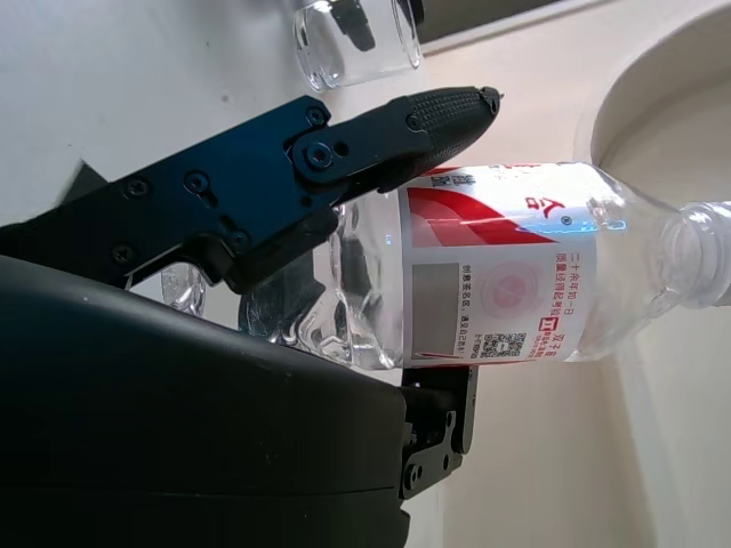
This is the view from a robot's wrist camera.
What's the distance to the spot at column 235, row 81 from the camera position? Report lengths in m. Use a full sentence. From the viewpoint of this photo, the spot at column 235, row 81 is 0.274 m away.
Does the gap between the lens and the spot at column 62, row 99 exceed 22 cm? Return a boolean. False
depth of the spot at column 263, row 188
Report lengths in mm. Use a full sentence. From the viewpoint of this photo, the spot at column 263, row 188 is 82 mm away.
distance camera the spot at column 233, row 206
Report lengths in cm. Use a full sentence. Along the camera's viewing axis, the spot at column 233, row 206 is 8.0 cm out.
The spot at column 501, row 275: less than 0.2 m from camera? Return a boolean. True
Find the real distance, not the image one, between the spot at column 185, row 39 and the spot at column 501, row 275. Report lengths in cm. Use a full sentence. The distance separating the spot at column 185, row 39 and the spot at column 501, row 275 is roughly 22.4 cm.
